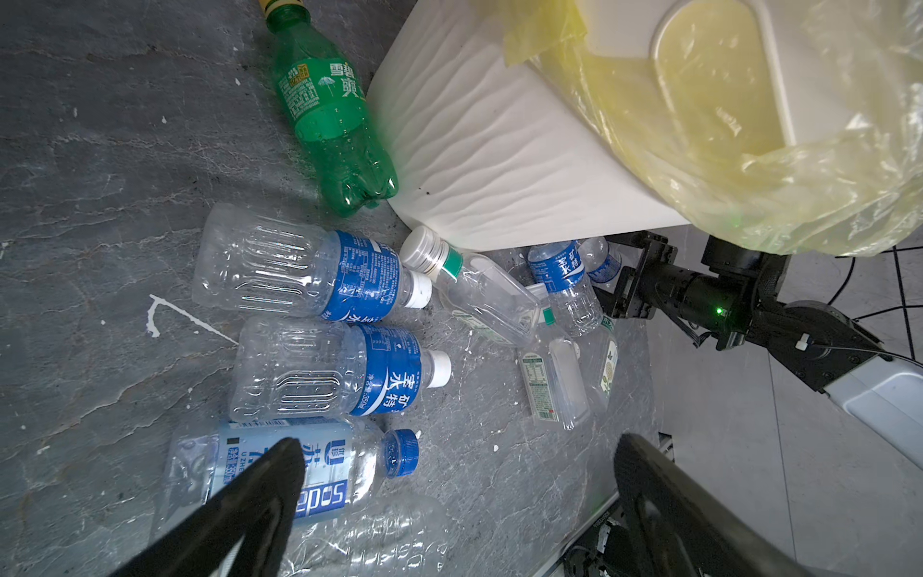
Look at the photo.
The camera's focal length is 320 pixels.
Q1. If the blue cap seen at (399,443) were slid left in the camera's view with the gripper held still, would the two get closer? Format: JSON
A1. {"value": "no"}

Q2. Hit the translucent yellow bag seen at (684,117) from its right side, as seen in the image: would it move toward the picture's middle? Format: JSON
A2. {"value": "yes"}

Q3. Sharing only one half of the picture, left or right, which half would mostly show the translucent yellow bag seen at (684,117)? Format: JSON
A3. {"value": "right"}

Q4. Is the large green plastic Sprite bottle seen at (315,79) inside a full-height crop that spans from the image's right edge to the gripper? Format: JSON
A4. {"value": "no"}

